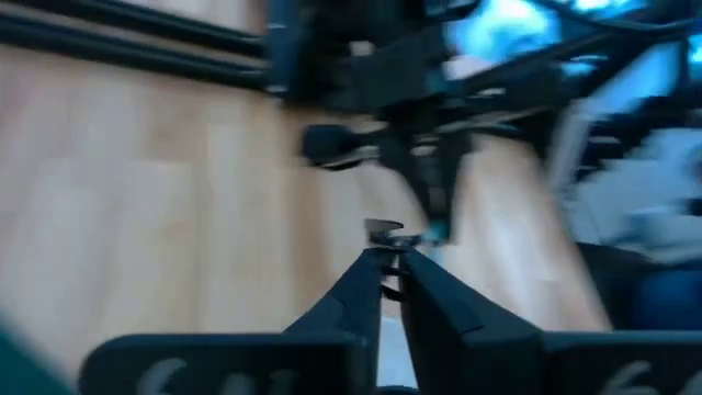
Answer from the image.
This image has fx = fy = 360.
Q1. What is the distance between the camera and the point at <94, 219>, in centimeters? Tell me briefly.
A1. Somewhere near 27.3 cm.

Q2. Looking at this photo, is the point at <27, 105> or the point at <306, 43> farther from where the picture was taken? Answer in a sentence.
A2. The point at <306, 43> is the farther one.

Q3. What's the distance to the point at <428, 326> from the camera position, in centimeters? Tell me briefly.
A3. Looks like 7.3 cm.

Q4. How much extra distance from the camera does the point at <542, 214> have compared with the point at <70, 99>, in centimeters? Tell me briefly.
A4. Looks like 18.8 cm.

Q5. How far is the point at <398, 210> from me, looking through this camera, in centimeters? Tell me briefly.
A5. 39.9 cm, roughly.

Q6. How far is the point at <542, 214> to the point at <70, 99>, in centimeters? Tell me briefly.
A6. Straight line: 56.1 cm.

Q7. If you stretched a string from the point at <428, 326> straight to the point at <27, 105>, how long would it be, in centimeters? Tell me briefly.
A7. Approximately 37.8 cm.

